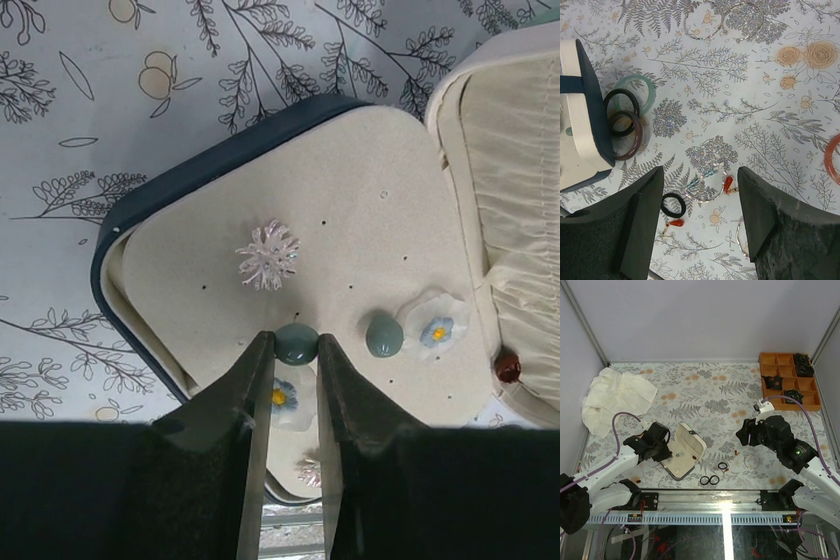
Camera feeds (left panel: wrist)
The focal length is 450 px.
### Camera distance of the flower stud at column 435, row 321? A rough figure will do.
Close to 158mm.

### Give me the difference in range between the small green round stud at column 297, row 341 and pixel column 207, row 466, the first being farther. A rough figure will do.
The gap is 92mm.

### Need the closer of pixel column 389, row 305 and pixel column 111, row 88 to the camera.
Pixel column 111, row 88 is closest.

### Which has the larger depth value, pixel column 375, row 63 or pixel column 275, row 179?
That would be pixel column 375, row 63.

